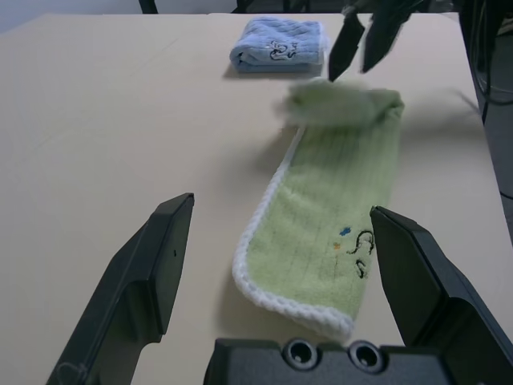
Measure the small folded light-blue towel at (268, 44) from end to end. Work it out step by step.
True size ≈ 13.0 cm
Opposite edges: (235, 43), (324, 47)
Size in the image = sqrt((324 - 235)^2 + (47 - 43)^2) = 89 px
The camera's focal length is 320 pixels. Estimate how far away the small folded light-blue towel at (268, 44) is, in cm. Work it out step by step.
Distance from the camera = focal length * true size / size in the image = 320 * 13.0 / 89 = 46.7 cm
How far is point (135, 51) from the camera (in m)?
0.573
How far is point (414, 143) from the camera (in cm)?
36.2
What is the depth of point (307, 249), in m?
0.273
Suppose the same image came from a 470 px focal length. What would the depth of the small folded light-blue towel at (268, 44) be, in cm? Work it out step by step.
Distance from the camera = focal length * true size / size in the image = 470 * 13.0 / 89 = 68.7 cm
